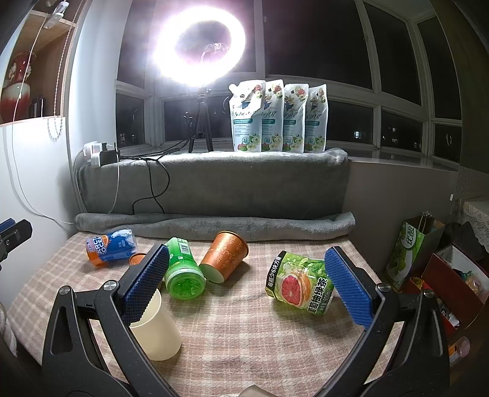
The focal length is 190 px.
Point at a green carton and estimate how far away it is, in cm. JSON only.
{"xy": [398, 270], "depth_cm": 45.4}
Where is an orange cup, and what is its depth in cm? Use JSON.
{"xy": [228, 250], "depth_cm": 32.0}
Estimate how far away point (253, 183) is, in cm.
44.7
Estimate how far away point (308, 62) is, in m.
0.995
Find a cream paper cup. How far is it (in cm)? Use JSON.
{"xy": [156, 333], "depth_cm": 13.8}
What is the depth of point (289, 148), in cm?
54.7
